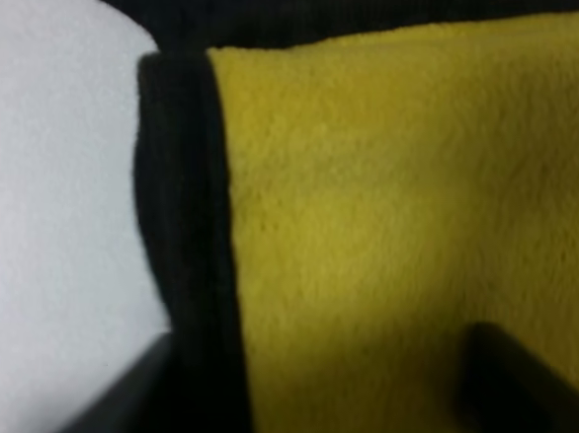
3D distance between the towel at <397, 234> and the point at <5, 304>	8.4 centimeters
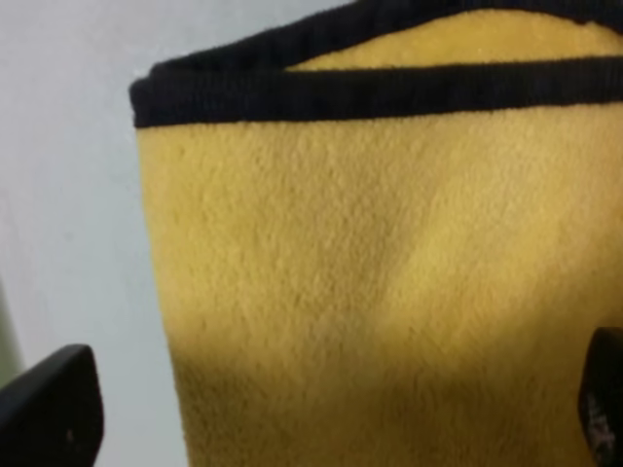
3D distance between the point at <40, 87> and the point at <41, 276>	6.0 centimeters
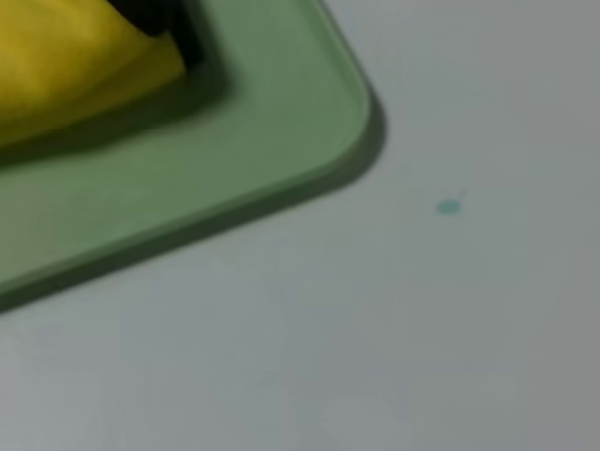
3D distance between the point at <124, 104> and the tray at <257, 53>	6.0 centimeters
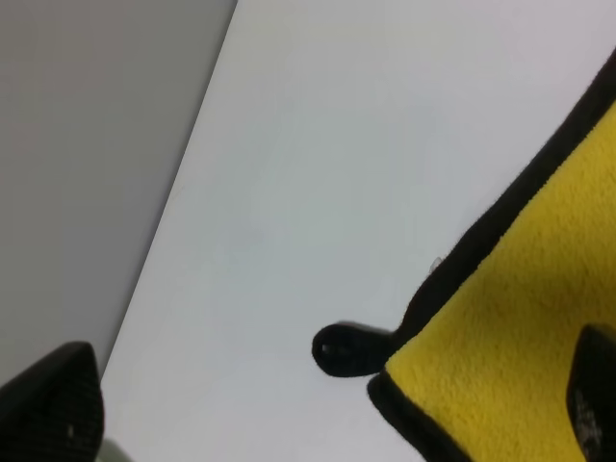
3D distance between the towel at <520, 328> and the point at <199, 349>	18.7 centimeters
